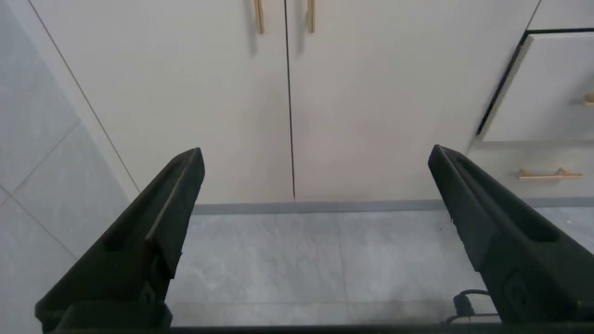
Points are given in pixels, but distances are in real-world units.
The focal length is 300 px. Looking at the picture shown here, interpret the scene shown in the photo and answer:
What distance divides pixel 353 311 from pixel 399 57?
0.597 m

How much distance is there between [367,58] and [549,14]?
313 millimetres

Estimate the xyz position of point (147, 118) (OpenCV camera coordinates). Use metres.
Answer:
(-0.315, -0.106, 0.636)

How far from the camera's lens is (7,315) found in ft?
1.516

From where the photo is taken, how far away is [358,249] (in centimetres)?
86.5

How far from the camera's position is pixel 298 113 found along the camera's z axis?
0.640 meters

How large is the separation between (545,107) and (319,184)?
1.749ft

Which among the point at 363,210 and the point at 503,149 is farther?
the point at 363,210

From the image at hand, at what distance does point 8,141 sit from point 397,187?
2.684 ft

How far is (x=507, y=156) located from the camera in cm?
74.9

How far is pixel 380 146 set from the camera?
711 mm

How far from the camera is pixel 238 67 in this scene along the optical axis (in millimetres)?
562

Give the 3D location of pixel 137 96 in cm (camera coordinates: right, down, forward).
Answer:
(-31.5, -14.4, 59.8)

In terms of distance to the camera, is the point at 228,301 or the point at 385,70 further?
the point at 228,301

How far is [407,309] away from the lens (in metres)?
0.747

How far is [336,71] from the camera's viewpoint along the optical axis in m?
0.574

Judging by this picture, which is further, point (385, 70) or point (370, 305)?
point (370, 305)
